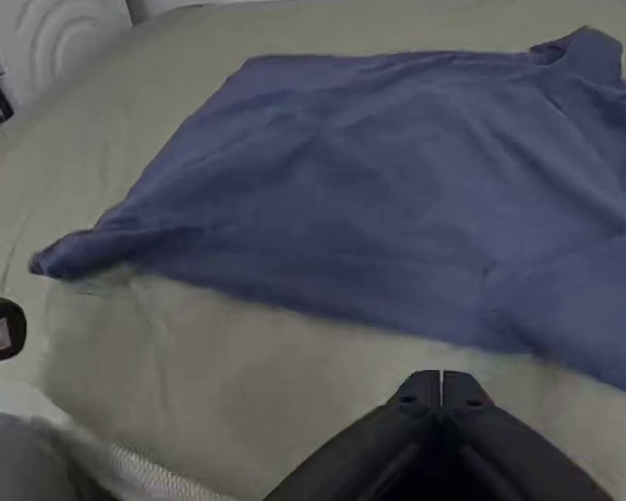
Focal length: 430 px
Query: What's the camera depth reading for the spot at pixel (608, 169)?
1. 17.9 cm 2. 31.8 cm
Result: 2.
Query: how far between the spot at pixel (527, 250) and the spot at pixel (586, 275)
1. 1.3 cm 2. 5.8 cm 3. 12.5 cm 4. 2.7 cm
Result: 2.
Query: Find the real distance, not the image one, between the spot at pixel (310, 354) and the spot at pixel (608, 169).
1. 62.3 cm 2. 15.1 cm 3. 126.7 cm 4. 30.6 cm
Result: 4.
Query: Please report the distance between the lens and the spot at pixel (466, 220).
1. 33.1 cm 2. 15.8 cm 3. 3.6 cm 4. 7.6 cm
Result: 1.
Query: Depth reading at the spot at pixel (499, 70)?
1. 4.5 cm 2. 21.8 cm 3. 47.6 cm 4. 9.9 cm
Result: 3.
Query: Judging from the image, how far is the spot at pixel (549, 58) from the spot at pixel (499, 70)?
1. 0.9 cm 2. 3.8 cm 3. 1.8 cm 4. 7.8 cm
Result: 4.
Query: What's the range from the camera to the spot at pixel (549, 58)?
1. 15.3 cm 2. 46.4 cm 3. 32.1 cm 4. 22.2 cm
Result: 2.
